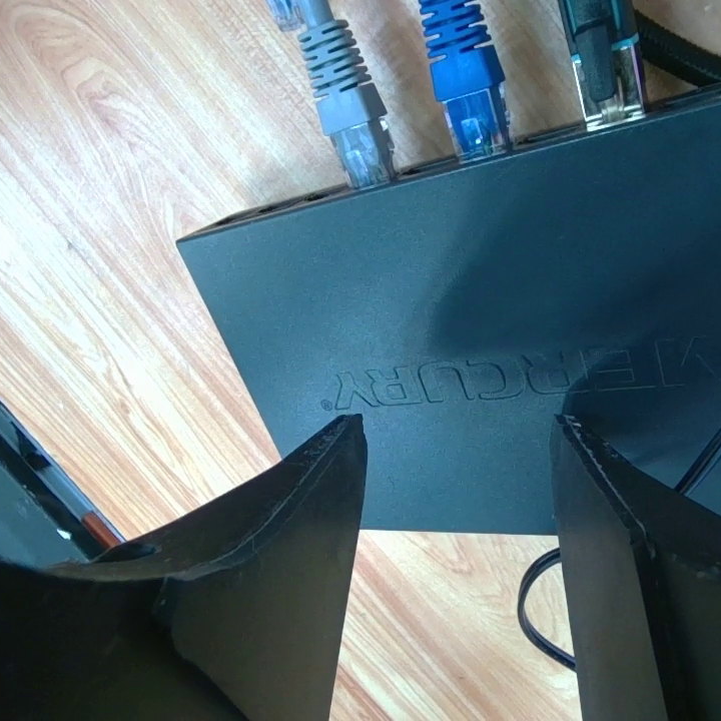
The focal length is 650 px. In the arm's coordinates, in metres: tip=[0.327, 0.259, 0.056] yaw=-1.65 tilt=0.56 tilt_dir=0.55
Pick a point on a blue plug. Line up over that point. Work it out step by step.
Blue plug: at (469, 82)
Going straight down, the gripper lands at: (472, 408)
Error right in the image ≈ 0.000 m
Error up in the image ≈ 0.074 m
Image right, in the arm's axes = (cos(yaw), sin(yaw)) = (cos(-1.65), sin(-1.65)) = (-0.079, -0.997)
Image up, in the arm's axes = (-sin(yaw), cos(yaw)) = (0.997, -0.079)
Move = error right · image right + error up · image up = 0.000 · (-0.079, -0.997) + 0.074 · (0.997, -0.079) = (0.074, -0.006) m
Target = tip + move = (0.327, 0.259) + (0.074, -0.006) = (0.401, 0.253) m
Length of the move = √(0.074² + (-0.006)²) = 0.074 m
Lined up before moving (within 0.02 m)? 0.074 ≥ 0.02, so no
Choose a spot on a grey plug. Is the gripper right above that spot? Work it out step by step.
Grey plug: at (344, 113)
Going straight down, the gripper lands at: (472, 408)
Error right in the image ≈ -0.030 m
Error up in the image ≈ 0.068 m
Image right, in the arm's axes = (cos(yaw), sin(yaw)) = (cos(-1.65), sin(-1.65)) = (-0.079, -0.997)
Image up, in the arm's axes = (-sin(yaw), cos(yaw)) = (0.997, -0.079)
Move = error right · image right + error up · image up = -0.030 · (-0.079, -0.997) + 0.068 · (0.997, -0.079) = (0.070, 0.025) m
Target = tip + move = (0.327, 0.259) + (0.070, 0.025) = (0.397, 0.284) m
Length of the move = √(0.070² + 0.025²) = 0.074 m
Lined up (within 0.02 m)? 0.074 ≥ 0.02, so no
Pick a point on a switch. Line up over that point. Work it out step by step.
Switch: at (547, 345)
Going straight down, the gripper lands at: (472, 408)
Error right in the image ≈ 0.018 m
Error up in the image ≈ 0.021 m
Image right, in the arm's axes = (cos(yaw), sin(yaw)) = (cos(-1.65), sin(-1.65)) = (-0.079, -0.997)
Image up, in the arm's axes = (-sin(yaw), cos(yaw)) = (0.997, -0.079)
Move = error right · image right + error up · image up = 0.018 · (-0.079, -0.997) + 0.021 · (0.997, -0.079) = (0.020, -0.020) m
Target = tip + move = (0.327, 0.259) + (0.020, -0.020) = (0.347, 0.239) m
Length of the move = √(0.020² + (-0.020)²) = 0.028 m
Lined up before moving (within 0.02 m)? 0.028 ≥ 0.02, so no
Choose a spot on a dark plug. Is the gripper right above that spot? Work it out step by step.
Dark plug: at (600, 60)
Going straight down, the gripper lands at: (472, 408)
Error right in the image ≈ 0.026 m
Error up in the image ≈ 0.078 m
Image right, in the arm's axes = (cos(yaw), sin(yaw)) = (cos(-1.65), sin(-1.65)) = (-0.079, -0.997)
Image up, in the arm's axes = (-sin(yaw), cos(yaw)) = (0.997, -0.079)
Move = error right · image right + error up · image up = 0.026 · (-0.079, -0.997) + 0.078 · (0.997, -0.079) = (0.076, -0.032) m
Target = tip + move = (0.327, 0.259) + (0.076, -0.032) = (0.403, 0.227) m
Length of the move = √(0.076² + (-0.032)²) = 0.082 m
Lined up (within 0.02 m)? 0.082 ≥ 0.02, so no
